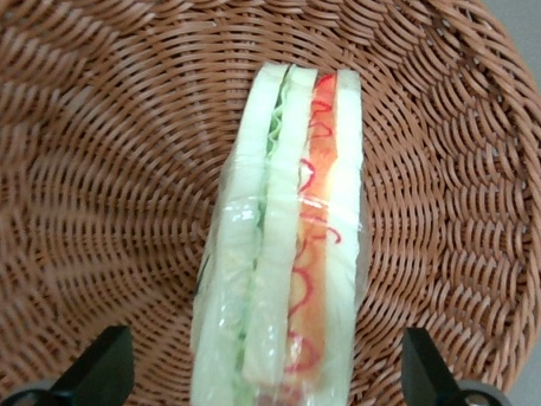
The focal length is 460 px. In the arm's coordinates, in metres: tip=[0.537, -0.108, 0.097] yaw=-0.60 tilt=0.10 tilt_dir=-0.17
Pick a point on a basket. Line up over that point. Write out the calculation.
Basket: pixel (65, 135)
Spot straight below the gripper: (271, 335)
Error right in the image ≈ -0.098 m
Error up in the image ≈ 0.071 m
Image right, in the arm's axes = (cos(yaw), sin(yaw)) = (cos(-0.60), sin(-0.60)) = (0.825, -0.565)
Image up, in the arm's axes = (-sin(yaw), cos(yaw)) = (0.565, 0.825)
Move = error right × image right + error up × image up = -0.098 × (0.825, -0.565) + 0.071 × (0.565, 0.825) = (-0.041, 0.114) m
Goal = tip + move = (0.537, -0.108) + (-0.041, 0.114) = (0.496, 0.006) m
Distance to move = √((-0.041)² + 0.114²) = 0.121 m
Lined up to begin with (within 0.02 m)? 0.121 ≥ 0.02, so no
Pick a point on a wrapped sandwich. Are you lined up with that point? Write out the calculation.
Wrapped sandwich: pixel (284, 266)
Spot straight below the gripper: (271, 335)
Error right in the image ≈ 0.005 m
Error up in the image ≈ 0.028 m
Image right, in the arm's axes = (cos(yaw), sin(yaw)) = (cos(-0.60), sin(-0.60)) = (0.825, -0.565)
Image up, in the arm's axes = (-sin(yaw), cos(yaw)) = (0.565, 0.825)
Move = error right × image right + error up × image up = 0.005 × (0.825, -0.565) + 0.028 × (0.565, 0.825) = (0.020, 0.020) m
Goal = tip + move = (0.537, -0.108) + (0.020, 0.020) = (0.557, -0.088) m
Distance to move = √(0.020² + 0.020²) = 0.028 m
Lined up (within 0.02 m)? 0.028 ≥ 0.02, so no
